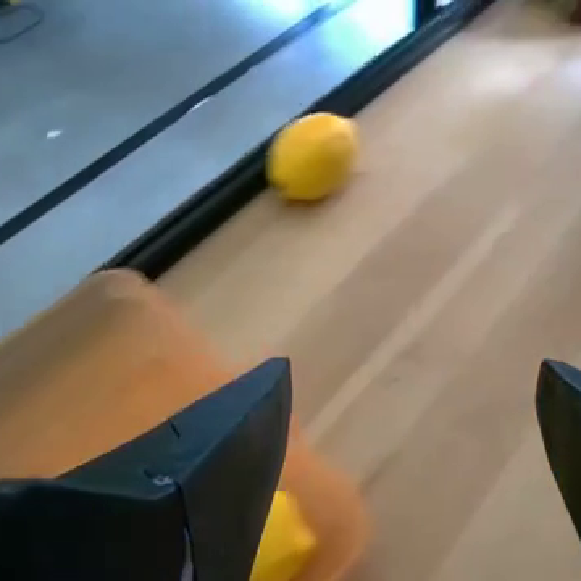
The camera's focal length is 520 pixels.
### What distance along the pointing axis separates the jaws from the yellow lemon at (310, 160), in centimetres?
26.0 cm

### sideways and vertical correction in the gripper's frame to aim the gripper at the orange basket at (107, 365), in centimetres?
left by 15.9 cm and down by 8.3 cm

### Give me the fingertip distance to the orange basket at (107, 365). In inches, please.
9.6 in

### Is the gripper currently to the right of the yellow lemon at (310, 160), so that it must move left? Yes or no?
yes

